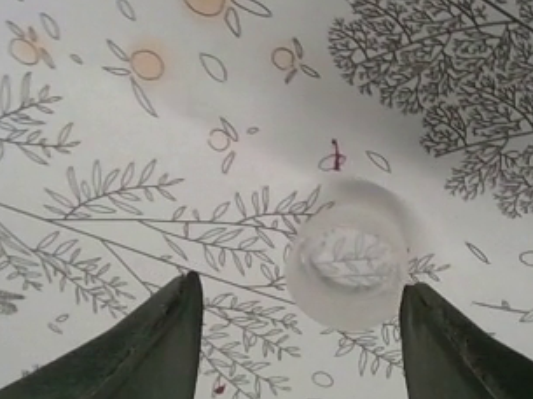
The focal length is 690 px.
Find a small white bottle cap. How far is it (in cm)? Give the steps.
Location: (348, 258)
Opposite edges: (293, 241), (406, 267)
Span in pixels = √((406 - 293)² + (267 - 241)²) = 116 px
Physical span ≈ 3.2 cm
Distance from the camera = focal length · physical span / span in pixels = 690 · 3.2 / 116 = 19.0 cm
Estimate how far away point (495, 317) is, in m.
0.192
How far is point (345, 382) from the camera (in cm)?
21.1
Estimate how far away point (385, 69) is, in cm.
16.6
